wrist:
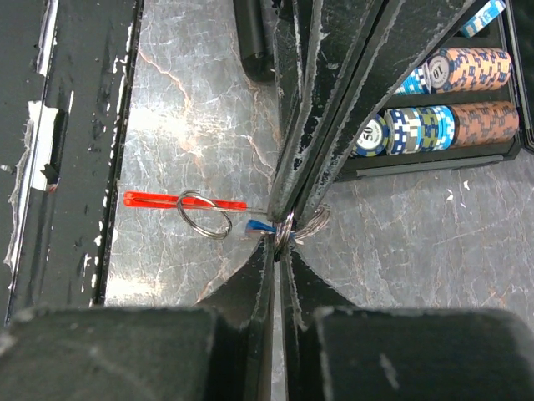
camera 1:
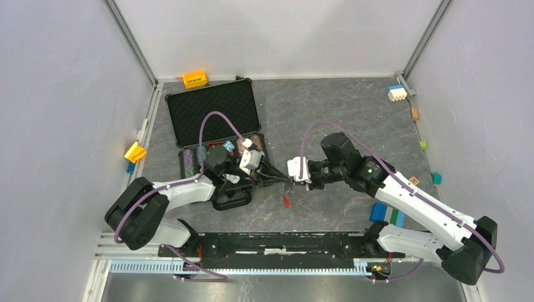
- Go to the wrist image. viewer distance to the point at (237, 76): 34.1 centimetres.
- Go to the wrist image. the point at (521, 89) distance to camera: 33.9 centimetres.
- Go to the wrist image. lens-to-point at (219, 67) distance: 33.8 centimetres.
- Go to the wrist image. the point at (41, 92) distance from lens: 30.5 centimetres.
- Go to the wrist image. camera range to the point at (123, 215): 31.5 centimetres.
